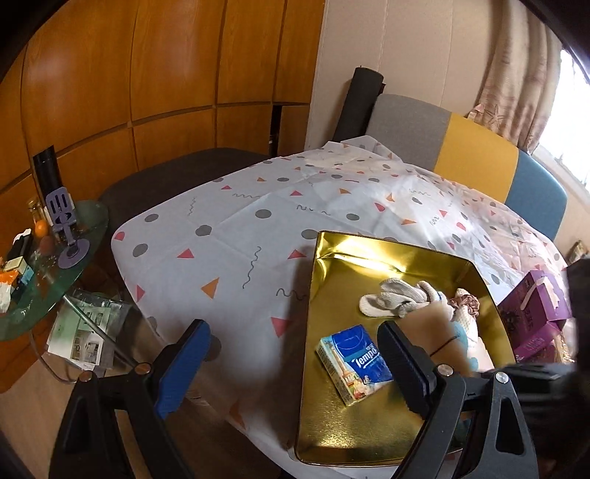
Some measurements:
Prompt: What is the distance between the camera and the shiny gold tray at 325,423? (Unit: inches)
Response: I'd estimate 6.6 in.

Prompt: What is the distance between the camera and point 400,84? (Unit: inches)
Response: I'd estimate 35.2 in.

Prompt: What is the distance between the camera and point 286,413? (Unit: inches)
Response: I'd estimate 6.9 in.

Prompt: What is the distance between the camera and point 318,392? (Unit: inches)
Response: I'd estimate 7.5 in.

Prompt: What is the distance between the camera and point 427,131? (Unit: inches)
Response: I'd estimate 30.9 in.

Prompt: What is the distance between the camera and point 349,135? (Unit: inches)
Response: I'd estimate 41.6 in.

